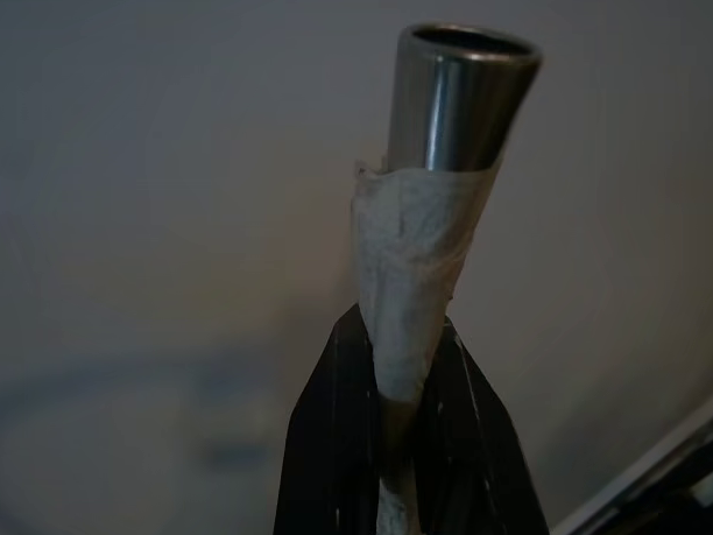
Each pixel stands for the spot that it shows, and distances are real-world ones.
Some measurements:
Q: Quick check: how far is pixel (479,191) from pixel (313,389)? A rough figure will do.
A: 0.04 m
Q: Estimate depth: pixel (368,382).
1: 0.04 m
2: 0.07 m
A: 2
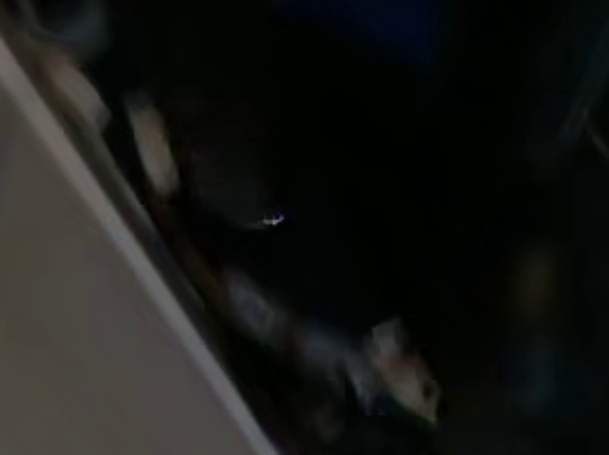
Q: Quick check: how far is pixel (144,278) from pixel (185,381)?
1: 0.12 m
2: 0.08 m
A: 2
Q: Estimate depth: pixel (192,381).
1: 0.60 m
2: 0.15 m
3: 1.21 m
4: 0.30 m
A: 1
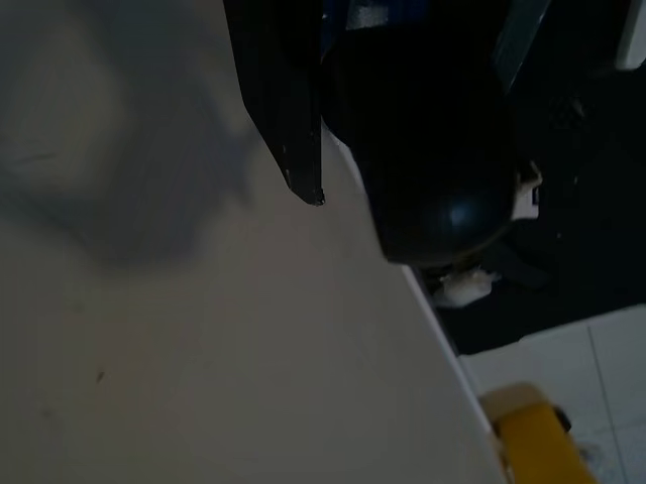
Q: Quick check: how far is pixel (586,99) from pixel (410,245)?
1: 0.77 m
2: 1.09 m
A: 1
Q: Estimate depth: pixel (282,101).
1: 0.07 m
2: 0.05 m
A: 1
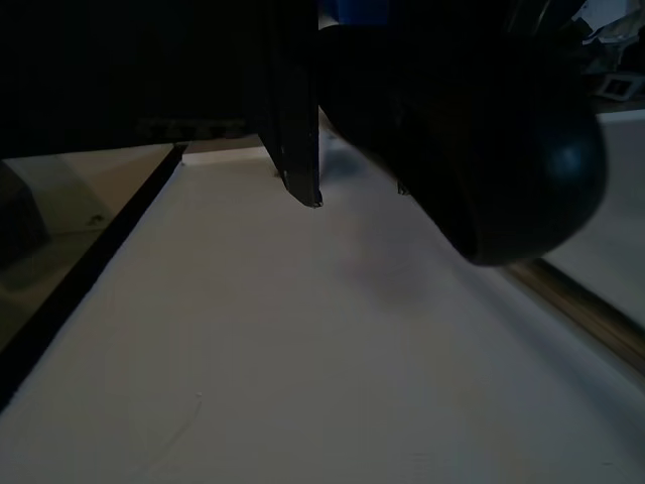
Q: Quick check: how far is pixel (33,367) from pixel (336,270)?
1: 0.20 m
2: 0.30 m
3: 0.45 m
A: 1
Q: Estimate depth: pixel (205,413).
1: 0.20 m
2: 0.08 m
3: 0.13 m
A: 1
